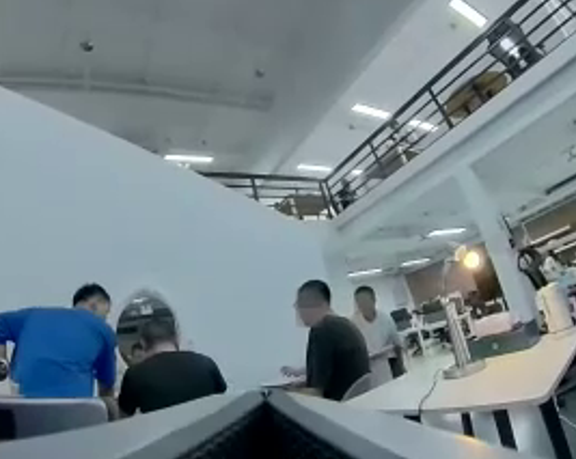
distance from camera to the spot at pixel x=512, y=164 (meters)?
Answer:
Approximately 3.75 m
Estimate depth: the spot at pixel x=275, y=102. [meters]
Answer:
Approximately 6.45 m
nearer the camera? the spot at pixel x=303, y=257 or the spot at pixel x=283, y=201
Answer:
The spot at pixel x=303, y=257
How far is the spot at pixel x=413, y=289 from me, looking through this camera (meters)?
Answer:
Approximately 8.02 m
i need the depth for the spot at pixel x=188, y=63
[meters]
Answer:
Approximately 5.18 m
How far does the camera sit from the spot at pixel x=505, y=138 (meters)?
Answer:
Approximately 3.02 m
